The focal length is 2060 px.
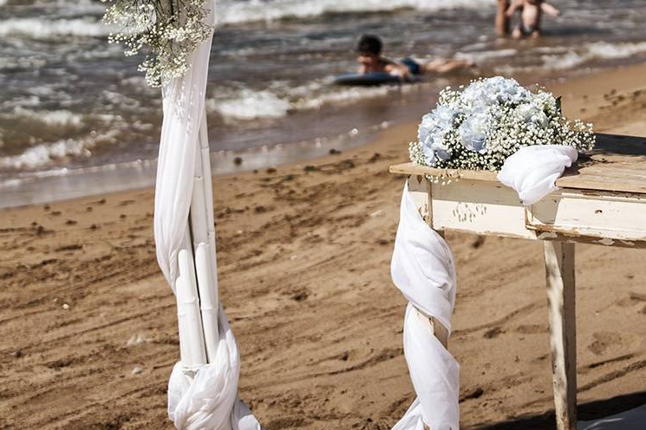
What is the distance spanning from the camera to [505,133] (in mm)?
6777

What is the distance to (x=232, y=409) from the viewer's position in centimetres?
813

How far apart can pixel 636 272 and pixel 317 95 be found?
10.4 meters

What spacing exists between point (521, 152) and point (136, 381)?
11.1 feet

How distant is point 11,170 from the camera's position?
1690 centimetres

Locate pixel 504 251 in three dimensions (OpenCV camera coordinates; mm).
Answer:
(1029, 209, 11660)

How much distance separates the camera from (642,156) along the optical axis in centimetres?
704

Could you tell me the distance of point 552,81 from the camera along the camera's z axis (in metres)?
21.5

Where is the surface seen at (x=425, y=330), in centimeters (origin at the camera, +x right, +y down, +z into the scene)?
(35, 40, 704)

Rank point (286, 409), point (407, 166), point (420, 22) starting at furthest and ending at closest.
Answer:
point (420, 22) → point (286, 409) → point (407, 166)

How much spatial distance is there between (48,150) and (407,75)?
5.50m

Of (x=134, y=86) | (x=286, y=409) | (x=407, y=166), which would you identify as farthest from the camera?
(x=134, y=86)

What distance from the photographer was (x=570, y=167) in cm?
671

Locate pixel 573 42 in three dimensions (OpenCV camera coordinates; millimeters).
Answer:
(3116, -2151, 25533)

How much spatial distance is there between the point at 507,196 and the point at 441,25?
22101mm

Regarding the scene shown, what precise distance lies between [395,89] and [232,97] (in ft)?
6.71

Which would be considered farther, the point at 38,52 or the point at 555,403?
the point at 38,52

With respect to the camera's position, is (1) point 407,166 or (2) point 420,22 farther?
(2) point 420,22

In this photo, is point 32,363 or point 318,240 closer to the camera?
point 32,363

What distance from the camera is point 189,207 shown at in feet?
25.5

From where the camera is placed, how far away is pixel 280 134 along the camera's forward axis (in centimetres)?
1855

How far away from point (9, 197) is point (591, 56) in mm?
10127

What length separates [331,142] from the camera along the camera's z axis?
58.5 feet
